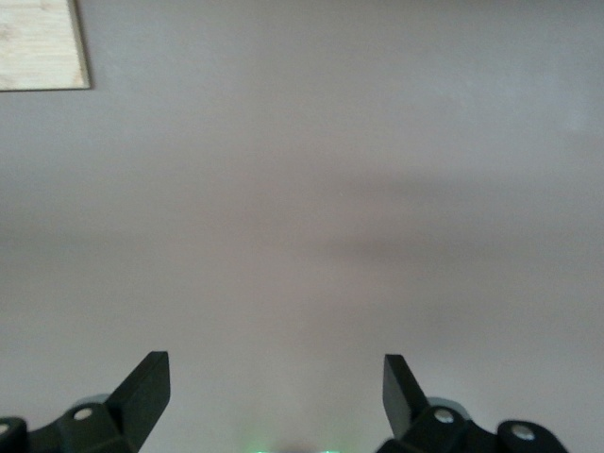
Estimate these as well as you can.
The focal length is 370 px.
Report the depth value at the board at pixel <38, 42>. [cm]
45.5 centimetres

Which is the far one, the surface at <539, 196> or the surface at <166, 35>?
The surface at <539, 196>

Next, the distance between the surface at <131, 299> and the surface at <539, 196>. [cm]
67.4 centimetres

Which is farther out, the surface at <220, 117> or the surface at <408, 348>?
The surface at <408, 348>

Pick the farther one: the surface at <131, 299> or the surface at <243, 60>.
The surface at <131, 299>

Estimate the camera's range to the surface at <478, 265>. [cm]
61.0 centimetres

